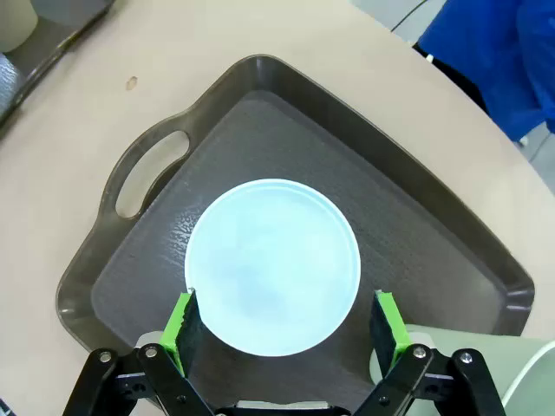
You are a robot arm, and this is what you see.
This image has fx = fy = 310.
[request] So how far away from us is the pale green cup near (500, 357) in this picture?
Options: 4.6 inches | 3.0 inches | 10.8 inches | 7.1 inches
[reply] 4.6 inches
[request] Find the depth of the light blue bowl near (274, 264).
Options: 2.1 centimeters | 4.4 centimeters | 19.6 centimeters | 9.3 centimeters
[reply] 19.6 centimeters
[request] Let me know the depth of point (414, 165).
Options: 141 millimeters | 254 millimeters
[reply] 254 millimeters
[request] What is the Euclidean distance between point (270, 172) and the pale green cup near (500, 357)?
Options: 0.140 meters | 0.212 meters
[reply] 0.212 meters
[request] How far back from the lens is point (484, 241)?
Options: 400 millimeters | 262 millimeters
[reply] 262 millimeters
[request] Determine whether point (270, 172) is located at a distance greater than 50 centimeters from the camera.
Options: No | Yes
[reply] No
